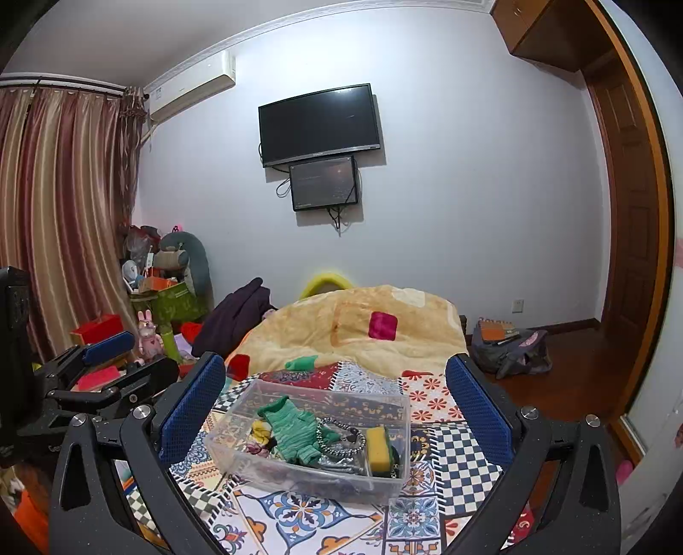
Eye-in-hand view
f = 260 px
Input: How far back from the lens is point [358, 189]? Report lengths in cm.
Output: 146.9
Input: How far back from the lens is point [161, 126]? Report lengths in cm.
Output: 160.8
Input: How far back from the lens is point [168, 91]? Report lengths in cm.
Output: 137.3
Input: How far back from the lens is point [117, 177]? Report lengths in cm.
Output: 146.2
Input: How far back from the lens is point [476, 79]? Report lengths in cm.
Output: 111.4
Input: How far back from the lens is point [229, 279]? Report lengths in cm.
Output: 182.2
